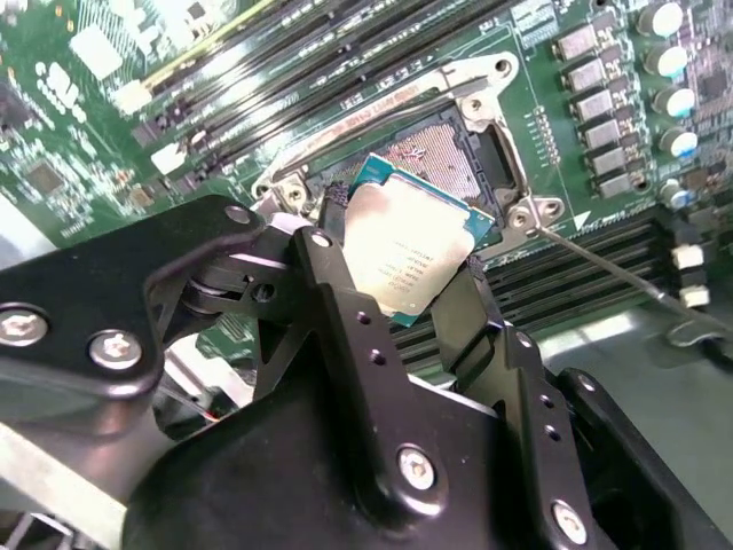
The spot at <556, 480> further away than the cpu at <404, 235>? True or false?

False

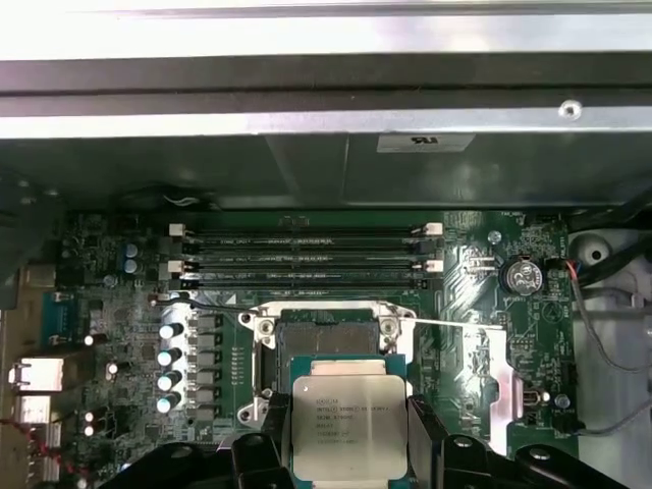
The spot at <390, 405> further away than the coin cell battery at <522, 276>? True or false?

False

